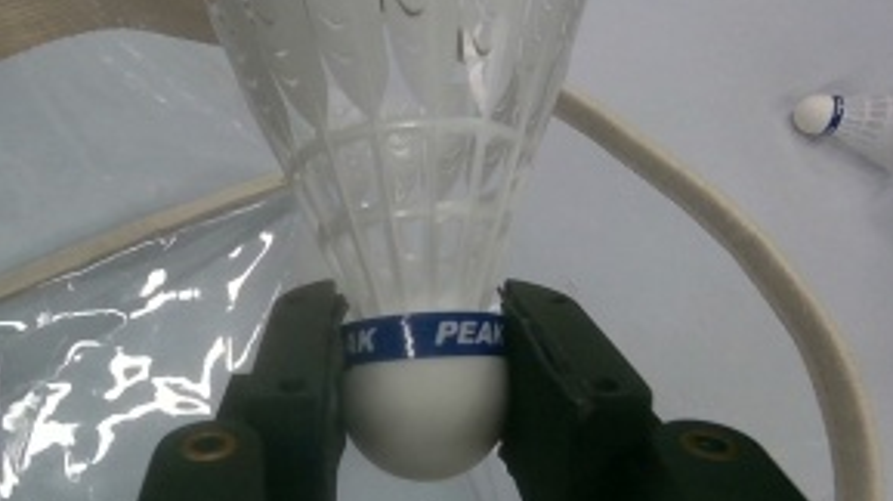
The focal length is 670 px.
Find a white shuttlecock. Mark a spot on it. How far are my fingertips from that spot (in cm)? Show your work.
Where the fingertips would meet: at (413, 342), depth ≈ 11.4 cm
White shuttlecock: at (888, 125), depth ≈ 42.4 cm
Forward = object depth − fingertip depth = 42.4 − 11.4 = 31.0 cm
Right of the fingertips ≈ 32.9 cm
Down from the fingertips ≈ -11.7 cm
Total distance = √(forward² + right² + down²) = √(31.0² + 32.9² + (-11.7)²) = 46.7 cm
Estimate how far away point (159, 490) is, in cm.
6.3
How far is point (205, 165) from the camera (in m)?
0.354
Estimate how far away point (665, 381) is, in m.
0.379
